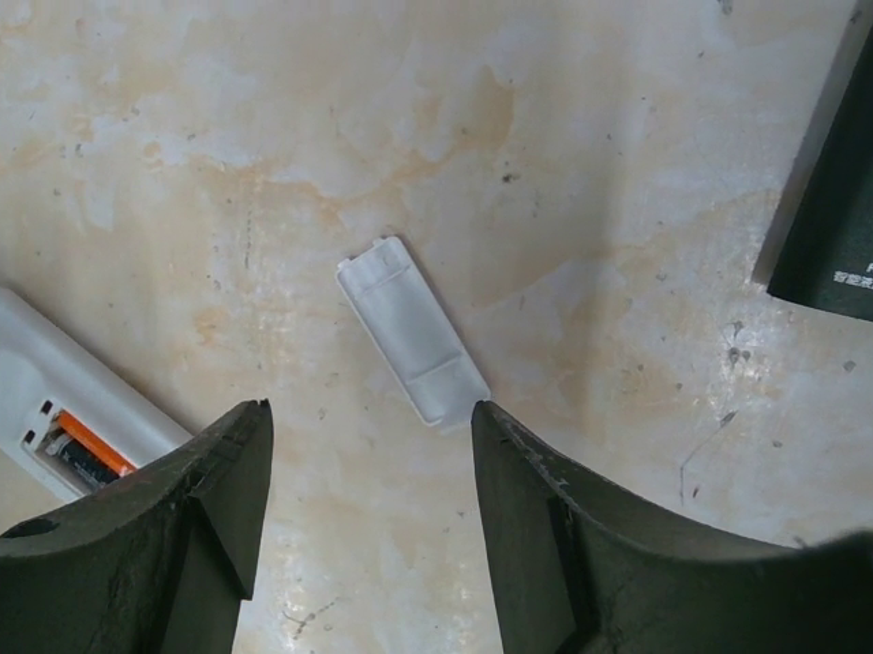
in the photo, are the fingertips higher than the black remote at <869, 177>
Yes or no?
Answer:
No
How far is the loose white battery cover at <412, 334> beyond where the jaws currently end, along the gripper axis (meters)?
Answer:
Around 0.033 m
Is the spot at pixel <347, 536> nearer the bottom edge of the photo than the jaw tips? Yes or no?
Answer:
Yes
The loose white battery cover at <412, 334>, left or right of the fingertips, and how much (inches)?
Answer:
0.5 in right
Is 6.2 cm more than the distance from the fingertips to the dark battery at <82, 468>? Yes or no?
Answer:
No
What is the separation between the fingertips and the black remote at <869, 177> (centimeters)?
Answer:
Around 12.0 cm
